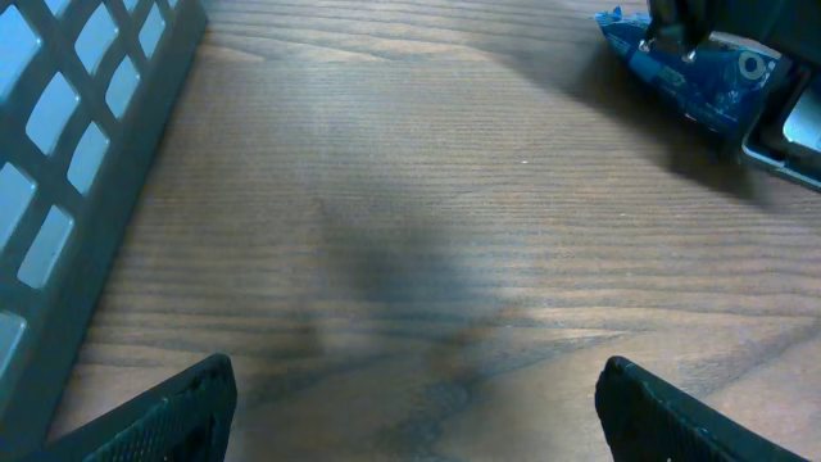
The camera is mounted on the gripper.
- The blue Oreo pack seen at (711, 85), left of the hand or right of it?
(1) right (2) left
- (1) right
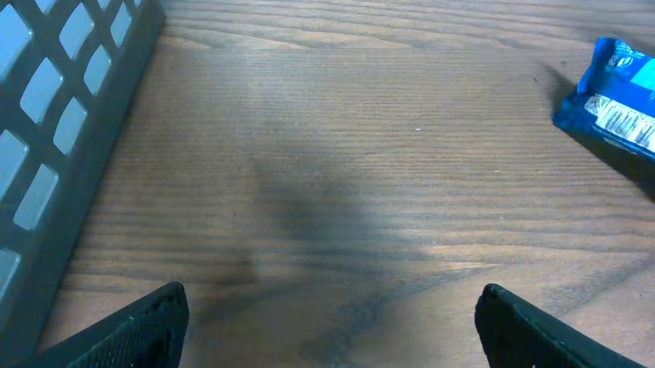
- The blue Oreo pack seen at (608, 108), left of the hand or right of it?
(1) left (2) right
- (2) right
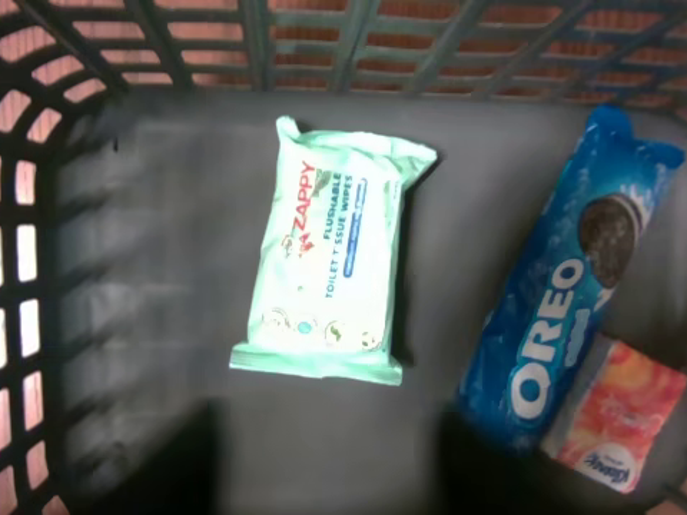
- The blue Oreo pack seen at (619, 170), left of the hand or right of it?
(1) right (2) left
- (1) right
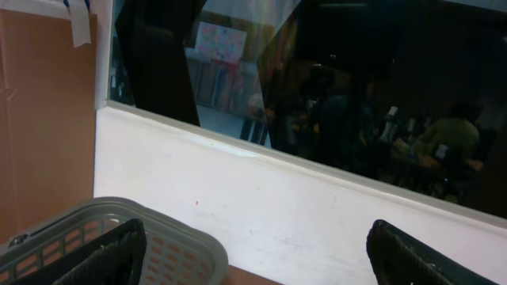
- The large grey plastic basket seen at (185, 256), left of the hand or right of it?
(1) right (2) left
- (2) left
